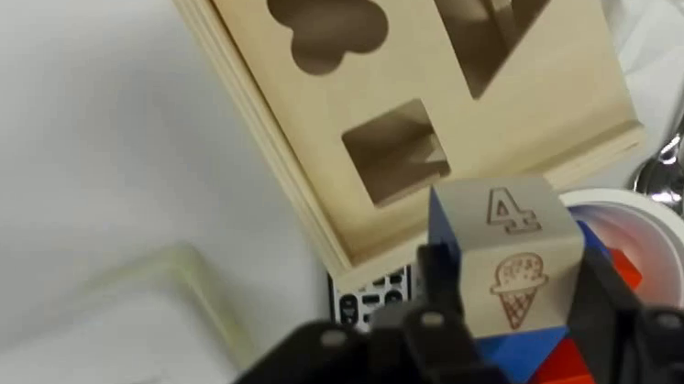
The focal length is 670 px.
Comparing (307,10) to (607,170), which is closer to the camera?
(307,10)

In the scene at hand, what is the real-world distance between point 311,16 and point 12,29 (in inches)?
7.86

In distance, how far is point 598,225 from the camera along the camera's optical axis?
39.5 centimetres

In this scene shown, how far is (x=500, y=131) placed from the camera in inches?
10.78

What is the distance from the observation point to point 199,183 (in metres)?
0.405

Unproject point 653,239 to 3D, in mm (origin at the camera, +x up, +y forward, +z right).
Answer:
(-28, 381, 182)

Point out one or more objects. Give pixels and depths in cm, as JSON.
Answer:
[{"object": "wooden block", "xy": [517, 292], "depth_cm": 15.5}, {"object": "toy box", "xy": [407, 72], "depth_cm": 26.6}]

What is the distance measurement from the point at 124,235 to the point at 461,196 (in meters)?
0.292

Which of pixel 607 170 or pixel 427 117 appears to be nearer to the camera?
pixel 427 117

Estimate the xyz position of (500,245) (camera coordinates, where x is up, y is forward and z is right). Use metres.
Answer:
(-0.012, 0.149, 0.036)

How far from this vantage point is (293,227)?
1.369 ft

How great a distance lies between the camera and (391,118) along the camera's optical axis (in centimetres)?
27.3

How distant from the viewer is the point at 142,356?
29.7cm

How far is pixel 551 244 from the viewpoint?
150mm

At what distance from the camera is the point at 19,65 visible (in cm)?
38.0

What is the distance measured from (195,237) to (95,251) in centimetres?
5.9

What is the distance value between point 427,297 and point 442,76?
0.145m

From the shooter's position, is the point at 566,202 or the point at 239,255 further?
the point at 239,255
